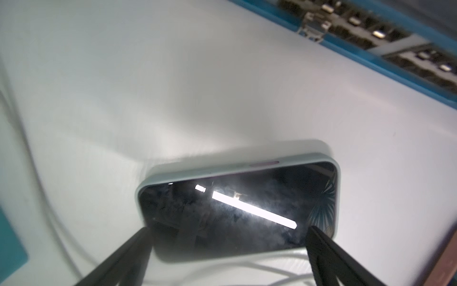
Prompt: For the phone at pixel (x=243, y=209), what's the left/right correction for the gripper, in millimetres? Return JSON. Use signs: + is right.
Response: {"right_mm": 12}

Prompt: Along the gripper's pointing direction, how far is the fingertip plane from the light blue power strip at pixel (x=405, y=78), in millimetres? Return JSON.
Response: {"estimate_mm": 45}

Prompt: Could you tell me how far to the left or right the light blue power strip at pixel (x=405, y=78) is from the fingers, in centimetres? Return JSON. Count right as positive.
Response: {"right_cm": 11.2}

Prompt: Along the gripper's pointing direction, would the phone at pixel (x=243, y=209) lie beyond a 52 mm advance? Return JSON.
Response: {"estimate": false}

